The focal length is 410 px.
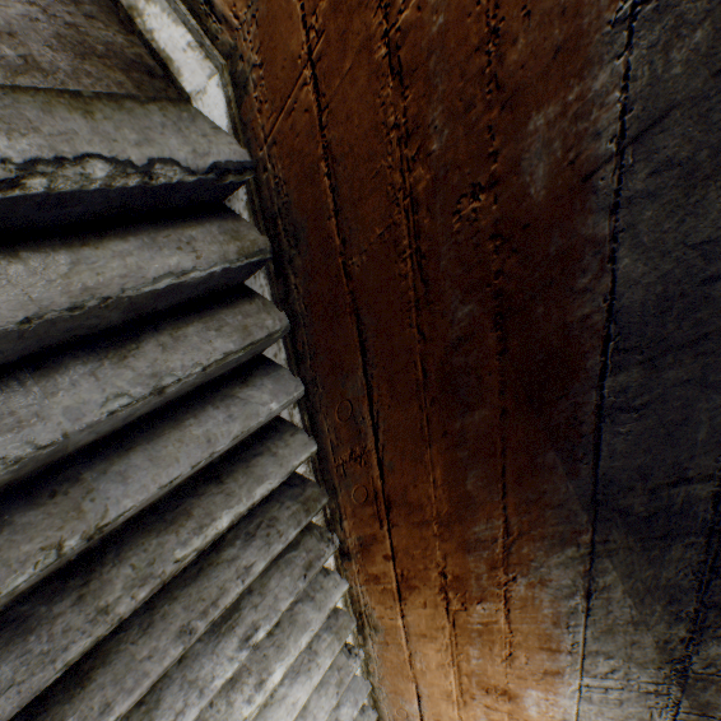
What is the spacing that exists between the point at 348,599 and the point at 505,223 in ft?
7.19

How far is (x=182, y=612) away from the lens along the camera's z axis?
58.8 inches

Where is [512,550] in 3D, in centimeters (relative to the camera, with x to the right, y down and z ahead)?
(56, 69, 150)

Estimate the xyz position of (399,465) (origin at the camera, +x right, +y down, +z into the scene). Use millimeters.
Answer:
(159, 425, 1669)

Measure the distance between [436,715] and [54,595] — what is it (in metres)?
2.17

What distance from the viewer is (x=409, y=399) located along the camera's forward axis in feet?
4.90

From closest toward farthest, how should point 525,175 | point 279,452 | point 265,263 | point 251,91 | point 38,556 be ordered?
point 525,175, point 38,556, point 251,91, point 265,263, point 279,452

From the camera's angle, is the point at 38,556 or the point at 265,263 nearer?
the point at 38,556

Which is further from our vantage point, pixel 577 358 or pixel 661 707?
pixel 661 707

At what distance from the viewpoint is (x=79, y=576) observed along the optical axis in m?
1.24

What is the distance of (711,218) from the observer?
2.72 ft

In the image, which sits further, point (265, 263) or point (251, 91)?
point (265, 263)

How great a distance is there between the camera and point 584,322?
1.05 meters

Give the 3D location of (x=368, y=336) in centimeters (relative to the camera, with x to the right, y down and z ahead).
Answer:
(3, -9, 148)

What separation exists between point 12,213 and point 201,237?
0.51 meters

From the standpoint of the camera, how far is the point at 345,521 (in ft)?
6.76

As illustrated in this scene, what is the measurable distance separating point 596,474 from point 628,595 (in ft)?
1.48

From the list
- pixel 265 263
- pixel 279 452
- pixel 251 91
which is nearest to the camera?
pixel 251 91

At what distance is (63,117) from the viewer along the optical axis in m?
1.07

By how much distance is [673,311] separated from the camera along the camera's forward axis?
3.05 feet

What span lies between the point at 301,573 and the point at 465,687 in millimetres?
996

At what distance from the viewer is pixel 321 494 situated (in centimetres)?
202

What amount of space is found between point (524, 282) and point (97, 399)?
1.22 m
